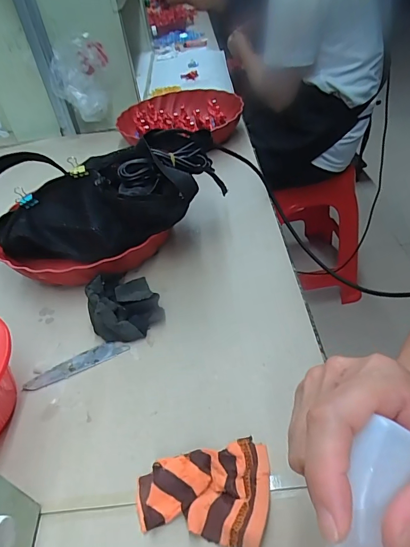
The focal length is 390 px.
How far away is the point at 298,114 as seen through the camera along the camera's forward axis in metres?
0.916

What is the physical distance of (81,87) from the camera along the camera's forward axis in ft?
2.561

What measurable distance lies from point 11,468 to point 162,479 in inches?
5.35

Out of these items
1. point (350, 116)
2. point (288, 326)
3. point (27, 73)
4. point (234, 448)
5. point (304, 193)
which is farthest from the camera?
point (304, 193)

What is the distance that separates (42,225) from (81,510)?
13.42 inches

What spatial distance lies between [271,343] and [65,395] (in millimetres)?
207

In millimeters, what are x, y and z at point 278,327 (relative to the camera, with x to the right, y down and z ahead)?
(76, 56, 408)

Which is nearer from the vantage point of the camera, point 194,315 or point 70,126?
point 194,315

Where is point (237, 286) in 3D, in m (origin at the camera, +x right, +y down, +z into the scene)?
(0.038, 0.015, 0.463)

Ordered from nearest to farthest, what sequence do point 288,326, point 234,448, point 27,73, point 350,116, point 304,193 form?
point 234,448 < point 288,326 < point 27,73 < point 350,116 < point 304,193

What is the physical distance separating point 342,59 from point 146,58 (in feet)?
2.354

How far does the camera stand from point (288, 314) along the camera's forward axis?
421mm

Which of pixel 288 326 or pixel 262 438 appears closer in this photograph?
pixel 262 438

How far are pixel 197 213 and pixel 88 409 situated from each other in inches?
11.86

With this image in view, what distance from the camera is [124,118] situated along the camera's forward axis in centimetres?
79.8

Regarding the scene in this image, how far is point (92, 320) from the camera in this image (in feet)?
1.394

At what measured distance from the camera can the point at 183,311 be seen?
0.443 metres

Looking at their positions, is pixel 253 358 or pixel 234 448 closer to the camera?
pixel 234 448

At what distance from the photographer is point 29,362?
1.341 feet

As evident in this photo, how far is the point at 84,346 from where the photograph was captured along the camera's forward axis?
0.415 metres

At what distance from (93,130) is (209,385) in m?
0.665

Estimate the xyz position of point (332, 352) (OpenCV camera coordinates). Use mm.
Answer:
(442, 272, 1356)

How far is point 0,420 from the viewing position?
1.149 ft
